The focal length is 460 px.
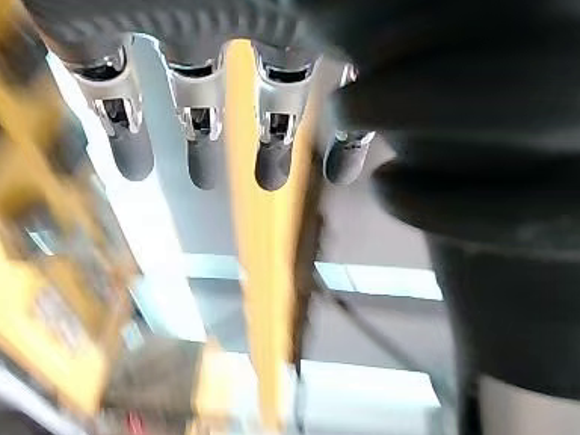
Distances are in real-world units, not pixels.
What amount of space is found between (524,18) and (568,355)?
0.042 m

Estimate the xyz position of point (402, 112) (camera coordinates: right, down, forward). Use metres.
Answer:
(0.014, -0.013, 0.061)

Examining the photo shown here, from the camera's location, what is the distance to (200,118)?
0.176 m

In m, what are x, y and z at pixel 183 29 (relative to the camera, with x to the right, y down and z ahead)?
(-0.022, -0.039, 0.097)

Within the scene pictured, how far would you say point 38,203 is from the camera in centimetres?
80.6

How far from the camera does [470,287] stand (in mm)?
67

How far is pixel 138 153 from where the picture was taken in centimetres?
16.8

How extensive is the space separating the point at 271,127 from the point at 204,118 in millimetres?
32

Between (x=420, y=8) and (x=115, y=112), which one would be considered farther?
(x=115, y=112)

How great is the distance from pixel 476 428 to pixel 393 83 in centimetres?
6.4

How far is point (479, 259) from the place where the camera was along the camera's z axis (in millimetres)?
64

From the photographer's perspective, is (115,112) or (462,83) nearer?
(462,83)

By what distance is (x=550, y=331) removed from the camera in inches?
2.47

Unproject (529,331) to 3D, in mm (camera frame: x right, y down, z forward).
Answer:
(33, 16, 65)

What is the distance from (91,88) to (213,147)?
0.068 metres

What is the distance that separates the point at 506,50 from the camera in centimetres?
5.0

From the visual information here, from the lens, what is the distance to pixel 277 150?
173 millimetres

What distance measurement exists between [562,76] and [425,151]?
0.062 feet

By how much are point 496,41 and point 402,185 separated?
0.076 feet

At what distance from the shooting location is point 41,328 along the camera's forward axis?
88.9 centimetres

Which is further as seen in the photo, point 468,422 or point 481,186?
point 468,422

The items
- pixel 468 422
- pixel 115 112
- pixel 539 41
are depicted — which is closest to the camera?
pixel 539 41

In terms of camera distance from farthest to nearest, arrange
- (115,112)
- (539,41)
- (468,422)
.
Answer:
(115,112) → (468,422) → (539,41)
